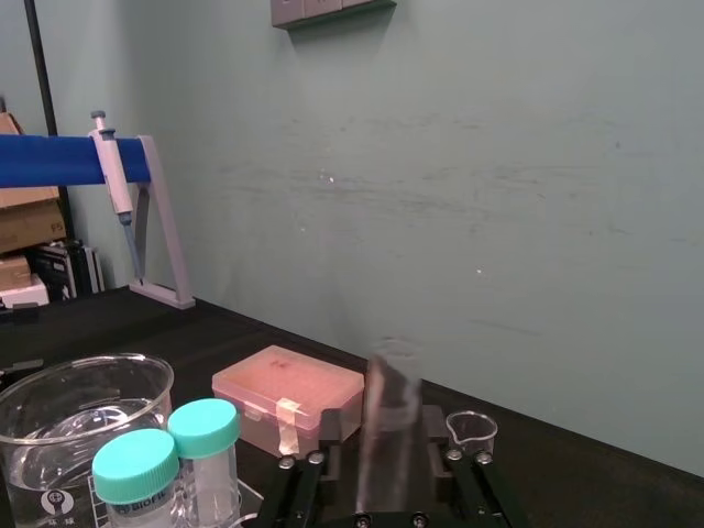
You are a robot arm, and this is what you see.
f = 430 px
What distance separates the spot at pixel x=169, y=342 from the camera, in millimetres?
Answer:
587
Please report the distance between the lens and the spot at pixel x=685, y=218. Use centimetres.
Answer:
54.7
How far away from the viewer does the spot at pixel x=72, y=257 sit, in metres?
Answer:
1.075
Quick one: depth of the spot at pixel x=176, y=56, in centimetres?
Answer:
109.2
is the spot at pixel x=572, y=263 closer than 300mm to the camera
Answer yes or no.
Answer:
no
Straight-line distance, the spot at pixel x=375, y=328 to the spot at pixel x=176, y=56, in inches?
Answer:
33.5
